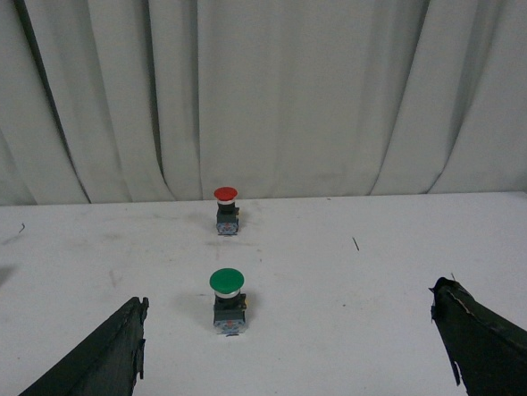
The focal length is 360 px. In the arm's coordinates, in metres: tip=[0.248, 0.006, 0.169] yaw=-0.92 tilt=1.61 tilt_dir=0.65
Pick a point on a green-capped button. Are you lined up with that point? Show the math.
Green-capped button: at (229, 301)
Going straight down, the gripper lands: below the image
Error right in the image ~ -0.034 m
Error up in the image ~ 0.232 m
Image right, in the arm's axes = (cos(yaw), sin(yaw)) = (cos(-0.92), sin(-0.92)) = (0.606, -0.796)
Image up, in the arm's axes = (-sin(yaw), cos(yaw)) = (0.796, 0.606)
Move = error right * image right + error up * image up = -0.034 * (0.606, -0.796) + 0.232 * (0.796, 0.606) = (0.164, 0.168) m
New position = tip + move = (0.248, 0.006) + (0.164, 0.168) = (0.412, 0.174) m
Distance to move = sqrt(0.164**2 + 0.168**2) = 0.235 m
Lined up (within 0.02 m)? 0.235 >= 0.02, so no
